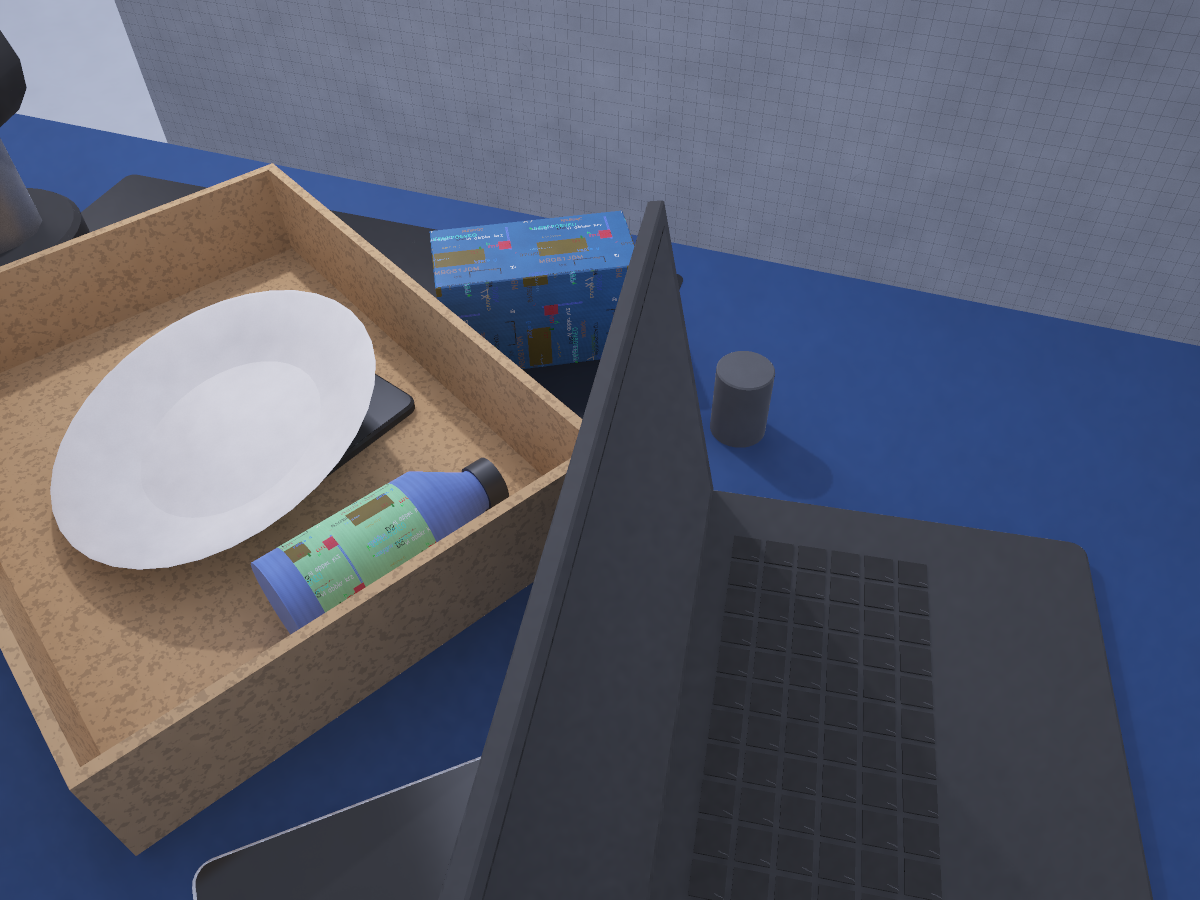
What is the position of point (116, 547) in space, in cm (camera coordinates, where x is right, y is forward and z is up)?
(-28.0, 54.2, -5.6)

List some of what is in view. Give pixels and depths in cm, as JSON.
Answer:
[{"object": "bottle", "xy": [372, 539], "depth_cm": 49.6}, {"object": "phone", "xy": [353, 849], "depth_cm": 43.7}]

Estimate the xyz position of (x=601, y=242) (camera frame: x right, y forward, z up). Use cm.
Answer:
(0.1, 64.4, 14.3)

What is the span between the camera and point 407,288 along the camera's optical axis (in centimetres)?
62.2

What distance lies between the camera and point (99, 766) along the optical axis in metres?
0.395

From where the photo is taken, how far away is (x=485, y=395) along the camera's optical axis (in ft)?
1.999

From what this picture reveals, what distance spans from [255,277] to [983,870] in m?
0.644

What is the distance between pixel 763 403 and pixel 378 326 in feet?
0.979

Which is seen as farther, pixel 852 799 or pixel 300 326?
pixel 300 326

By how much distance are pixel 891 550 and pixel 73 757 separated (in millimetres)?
428

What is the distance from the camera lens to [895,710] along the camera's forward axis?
479 millimetres

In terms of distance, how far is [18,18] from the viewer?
307.6 centimetres

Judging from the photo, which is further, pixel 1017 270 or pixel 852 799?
pixel 1017 270

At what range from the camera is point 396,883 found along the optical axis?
1.399ft

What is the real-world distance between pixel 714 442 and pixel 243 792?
1.140ft

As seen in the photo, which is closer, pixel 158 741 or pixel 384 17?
pixel 158 741

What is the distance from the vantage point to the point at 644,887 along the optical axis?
40.6cm

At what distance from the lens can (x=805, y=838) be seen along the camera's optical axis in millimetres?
435
